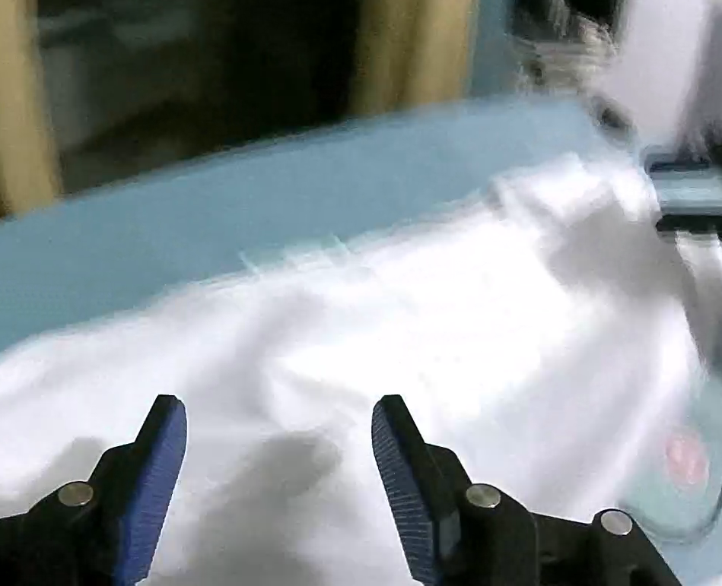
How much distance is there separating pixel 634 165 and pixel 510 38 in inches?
29.73

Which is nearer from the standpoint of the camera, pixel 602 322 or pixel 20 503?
pixel 20 503

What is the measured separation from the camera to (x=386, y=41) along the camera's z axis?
0.785 meters

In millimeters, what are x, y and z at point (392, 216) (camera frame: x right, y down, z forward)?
(22, -52, 318)

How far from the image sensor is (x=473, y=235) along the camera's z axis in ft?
1.041

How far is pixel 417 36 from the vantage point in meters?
0.768

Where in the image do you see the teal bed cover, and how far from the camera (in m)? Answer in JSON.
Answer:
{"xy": [57, 273], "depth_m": 0.229}

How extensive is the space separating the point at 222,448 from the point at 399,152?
0.962ft

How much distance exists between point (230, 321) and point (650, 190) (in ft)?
1.466

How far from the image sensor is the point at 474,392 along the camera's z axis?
0.733 ft

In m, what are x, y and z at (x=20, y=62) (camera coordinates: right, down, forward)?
(-0.229, -0.163, 0.234)

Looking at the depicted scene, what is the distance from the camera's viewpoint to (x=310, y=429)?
0.196 m

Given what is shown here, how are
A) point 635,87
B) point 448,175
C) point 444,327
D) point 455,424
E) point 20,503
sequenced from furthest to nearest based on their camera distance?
point 635,87, point 448,175, point 444,327, point 455,424, point 20,503

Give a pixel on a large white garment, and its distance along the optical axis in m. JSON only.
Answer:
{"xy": [361, 364], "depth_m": 0.225}

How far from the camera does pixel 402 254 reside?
28.8cm

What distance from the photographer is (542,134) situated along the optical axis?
481 millimetres

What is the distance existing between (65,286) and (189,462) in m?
0.130

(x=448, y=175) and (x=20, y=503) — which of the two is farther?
(x=448, y=175)

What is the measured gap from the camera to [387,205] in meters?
0.326
